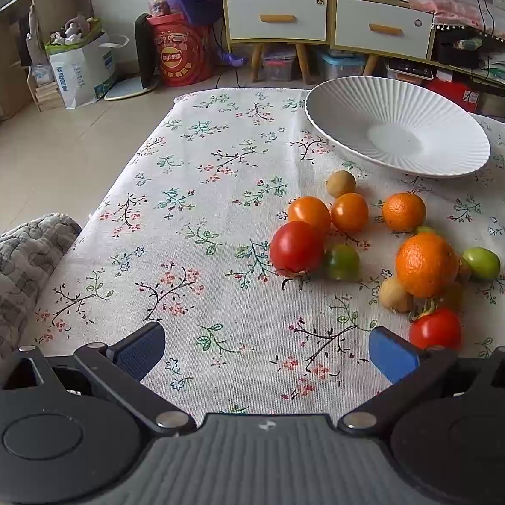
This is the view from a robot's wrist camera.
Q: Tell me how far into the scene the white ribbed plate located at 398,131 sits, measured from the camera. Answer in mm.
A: 331 millimeters.
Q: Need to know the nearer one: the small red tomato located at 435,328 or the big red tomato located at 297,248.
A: The small red tomato.
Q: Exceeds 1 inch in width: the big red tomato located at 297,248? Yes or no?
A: Yes.
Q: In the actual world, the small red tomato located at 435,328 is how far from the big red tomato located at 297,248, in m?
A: 0.101 meters.
